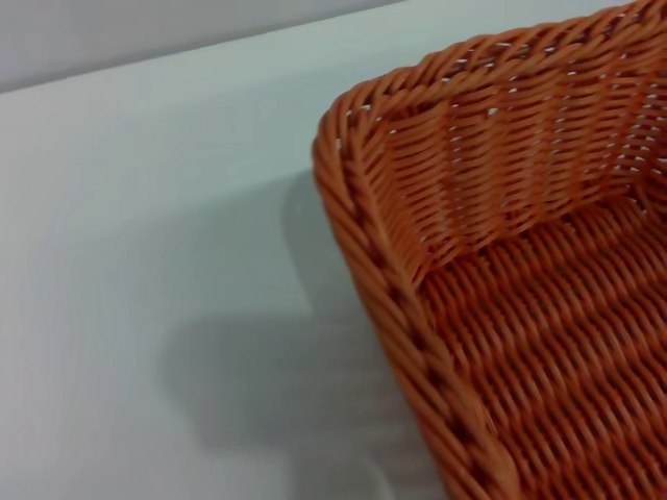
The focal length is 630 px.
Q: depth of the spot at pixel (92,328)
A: 27.0 centimeters.
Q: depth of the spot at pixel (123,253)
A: 28.9 centimeters.
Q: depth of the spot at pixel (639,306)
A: 26.9 centimeters.
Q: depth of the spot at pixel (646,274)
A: 27.9 centimeters.
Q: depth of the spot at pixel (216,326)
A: 27.2 centimeters.
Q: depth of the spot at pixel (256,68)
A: 34.8 centimeters.
